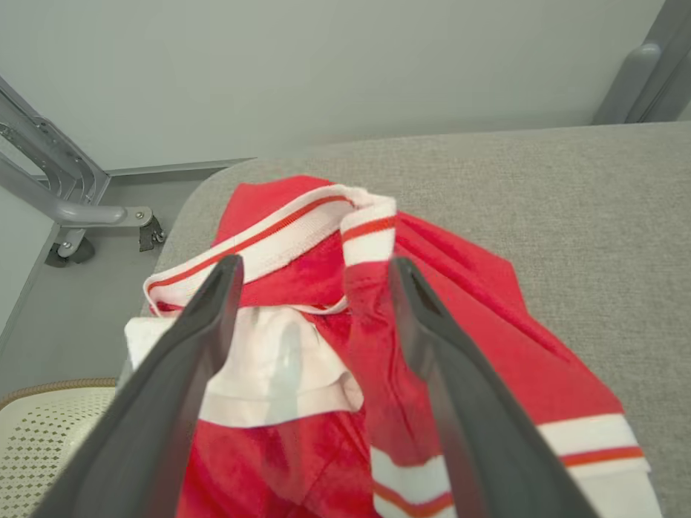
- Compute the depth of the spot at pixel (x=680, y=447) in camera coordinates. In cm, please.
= 17.9
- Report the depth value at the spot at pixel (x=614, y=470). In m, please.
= 0.123
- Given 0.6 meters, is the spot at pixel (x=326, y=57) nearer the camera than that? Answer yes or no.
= yes
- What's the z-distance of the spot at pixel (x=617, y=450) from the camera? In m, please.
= 0.123
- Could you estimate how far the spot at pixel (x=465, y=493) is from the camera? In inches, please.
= 2.6
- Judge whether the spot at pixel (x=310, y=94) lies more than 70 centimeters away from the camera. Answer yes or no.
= no
